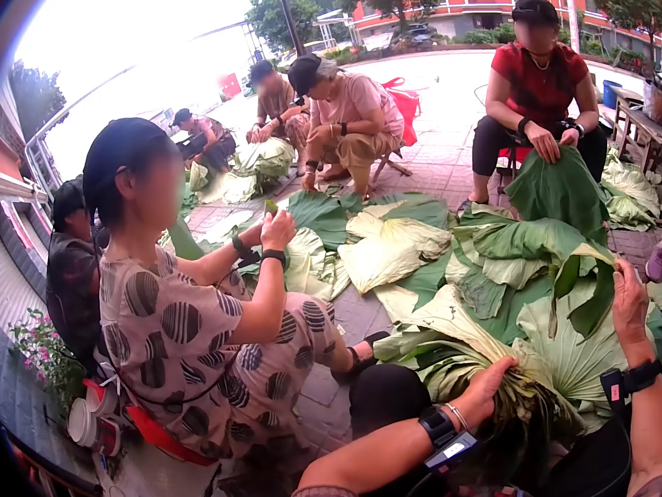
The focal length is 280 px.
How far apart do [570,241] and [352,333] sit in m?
0.807

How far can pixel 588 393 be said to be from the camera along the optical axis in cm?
40.3

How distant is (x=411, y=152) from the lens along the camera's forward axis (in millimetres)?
1801

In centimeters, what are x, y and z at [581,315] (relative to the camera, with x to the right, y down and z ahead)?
(55.0, 15.2, 41.6)

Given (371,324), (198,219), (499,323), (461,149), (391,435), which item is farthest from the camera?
(198,219)

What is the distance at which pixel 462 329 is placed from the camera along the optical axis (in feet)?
1.447

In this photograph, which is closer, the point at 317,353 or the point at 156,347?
the point at 156,347

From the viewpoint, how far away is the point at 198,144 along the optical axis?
219.2 cm

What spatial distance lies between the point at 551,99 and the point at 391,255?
0.915 metres

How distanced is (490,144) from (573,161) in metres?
0.374

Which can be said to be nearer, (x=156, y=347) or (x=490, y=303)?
(x=156, y=347)

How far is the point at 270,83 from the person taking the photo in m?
1.700

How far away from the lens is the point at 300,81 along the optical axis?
107.2 centimetres

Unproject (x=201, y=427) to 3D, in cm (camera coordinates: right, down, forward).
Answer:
(-29.7, 36.5, 45.0)

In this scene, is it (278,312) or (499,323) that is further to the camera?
(499,323)

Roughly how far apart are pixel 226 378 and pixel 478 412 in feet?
1.623

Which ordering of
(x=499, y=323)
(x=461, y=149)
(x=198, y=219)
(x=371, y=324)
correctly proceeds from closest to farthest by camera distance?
(x=499, y=323), (x=371, y=324), (x=461, y=149), (x=198, y=219)

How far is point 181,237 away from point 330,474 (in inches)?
41.69

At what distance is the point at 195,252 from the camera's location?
107.3 centimetres

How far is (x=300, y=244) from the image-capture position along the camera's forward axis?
1.311m

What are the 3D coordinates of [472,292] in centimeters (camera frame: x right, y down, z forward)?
(45.6, 14.6, 81.1)

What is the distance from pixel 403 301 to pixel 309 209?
705mm

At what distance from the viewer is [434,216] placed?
119.0 centimetres
